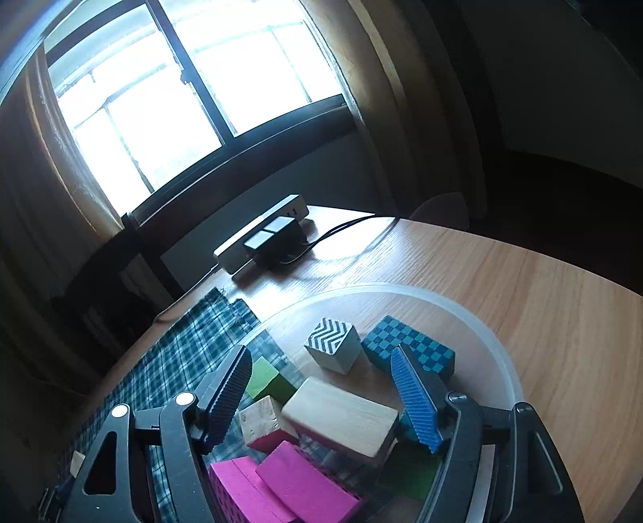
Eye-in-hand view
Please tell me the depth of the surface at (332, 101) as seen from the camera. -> 120.6 cm
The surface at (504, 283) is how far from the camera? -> 25.9 cm
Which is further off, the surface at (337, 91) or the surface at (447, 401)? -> The surface at (337, 91)
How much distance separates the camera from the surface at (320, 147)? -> 116.9 cm
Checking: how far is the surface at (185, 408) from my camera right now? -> 6.2 cm
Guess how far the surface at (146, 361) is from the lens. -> 45.7 cm
